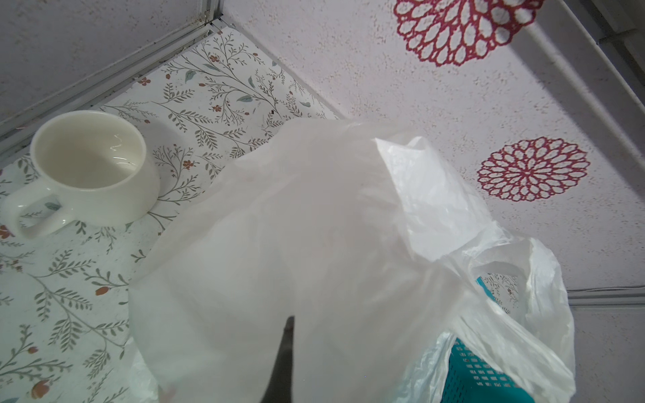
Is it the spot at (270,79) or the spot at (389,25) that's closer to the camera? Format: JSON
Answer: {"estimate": "spot at (389,25)"}
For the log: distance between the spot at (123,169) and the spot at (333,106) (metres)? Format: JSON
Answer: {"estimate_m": 0.439}
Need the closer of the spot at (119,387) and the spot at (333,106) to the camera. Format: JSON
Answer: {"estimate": "spot at (119,387)"}
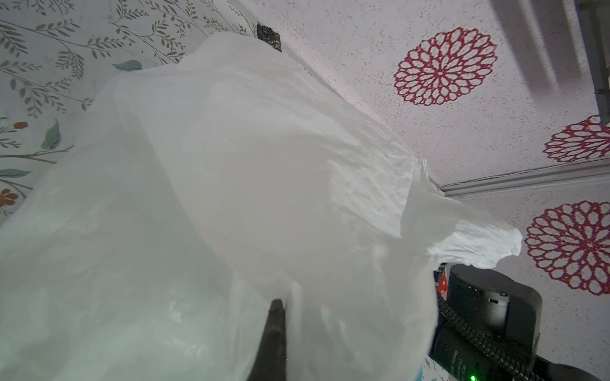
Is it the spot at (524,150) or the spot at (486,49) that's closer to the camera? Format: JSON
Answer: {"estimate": "spot at (486,49)"}
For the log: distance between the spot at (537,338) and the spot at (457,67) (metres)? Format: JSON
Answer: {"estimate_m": 0.462}
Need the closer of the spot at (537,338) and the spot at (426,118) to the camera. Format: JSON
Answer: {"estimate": "spot at (537,338)"}
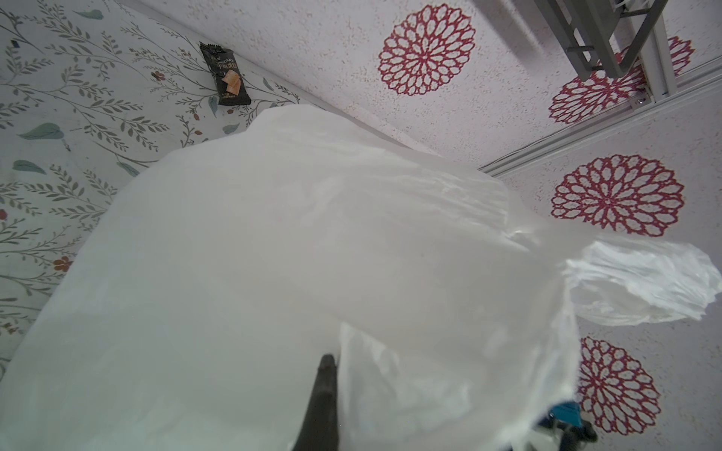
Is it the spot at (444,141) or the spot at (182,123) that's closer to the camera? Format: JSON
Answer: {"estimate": "spot at (182,123)"}
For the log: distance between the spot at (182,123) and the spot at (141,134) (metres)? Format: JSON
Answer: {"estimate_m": 0.051}
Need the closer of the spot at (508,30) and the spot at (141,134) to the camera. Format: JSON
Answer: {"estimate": "spot at (141,134)"}
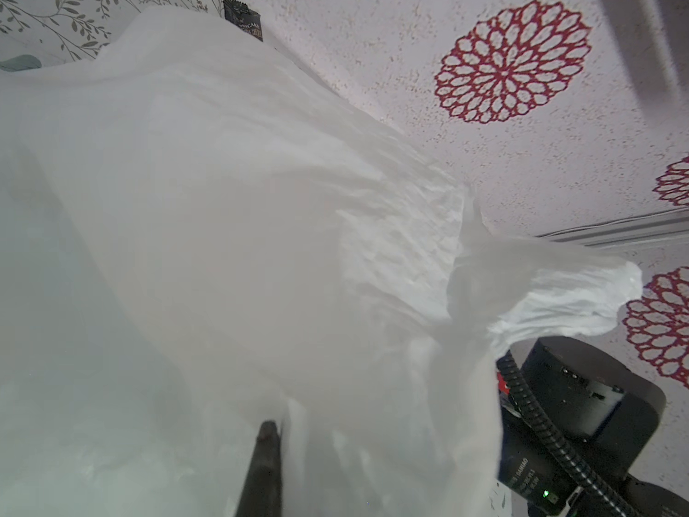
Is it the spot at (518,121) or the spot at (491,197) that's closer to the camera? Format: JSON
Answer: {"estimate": "spot at (518,121)"}
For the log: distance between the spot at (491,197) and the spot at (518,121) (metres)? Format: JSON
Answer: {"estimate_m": 0.186}
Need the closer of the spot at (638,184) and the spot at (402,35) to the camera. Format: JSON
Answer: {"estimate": "spot at (402,35)"}
